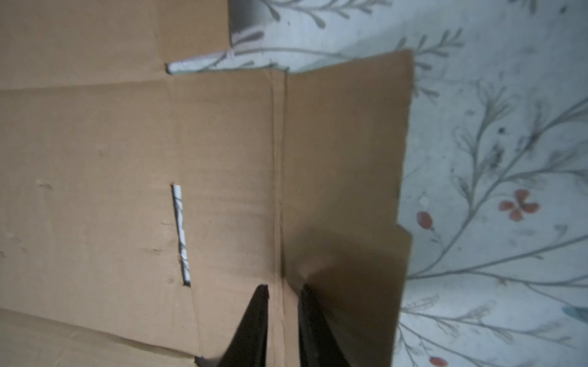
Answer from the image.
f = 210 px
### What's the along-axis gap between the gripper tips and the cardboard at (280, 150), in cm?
2.8 centimetres.

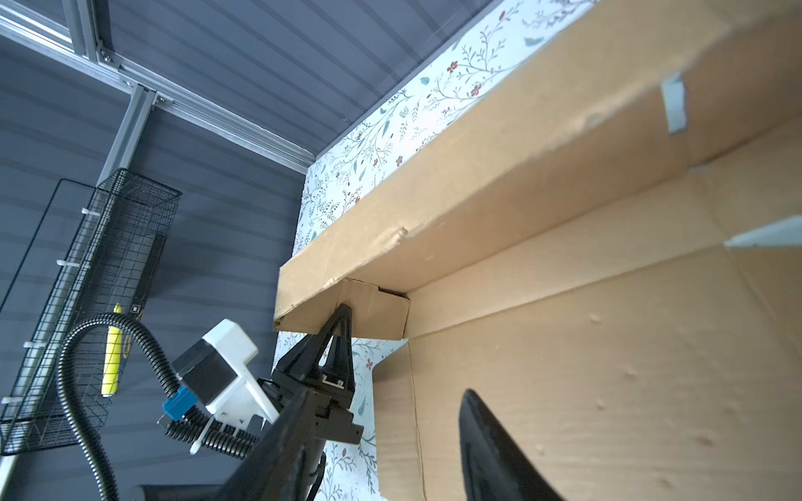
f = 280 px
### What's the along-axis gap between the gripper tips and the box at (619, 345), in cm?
7.0 centimetres.

